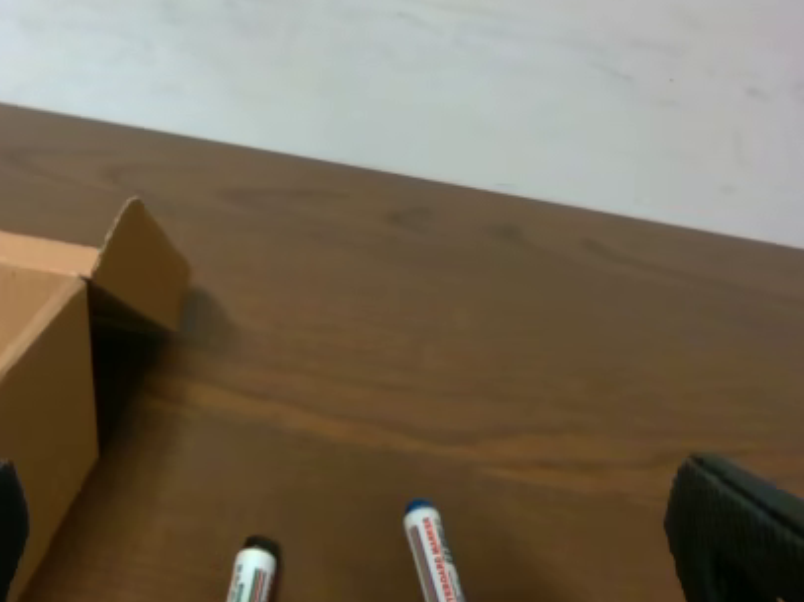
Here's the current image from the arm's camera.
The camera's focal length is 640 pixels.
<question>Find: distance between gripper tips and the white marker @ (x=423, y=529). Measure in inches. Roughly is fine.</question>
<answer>The gap is 7 inches.</answer>
